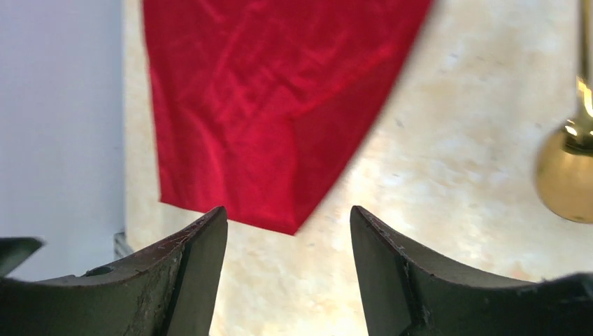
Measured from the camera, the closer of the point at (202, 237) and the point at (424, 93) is the point at (202, 237).
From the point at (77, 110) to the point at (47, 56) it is 11cm.
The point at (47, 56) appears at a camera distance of 55cm.
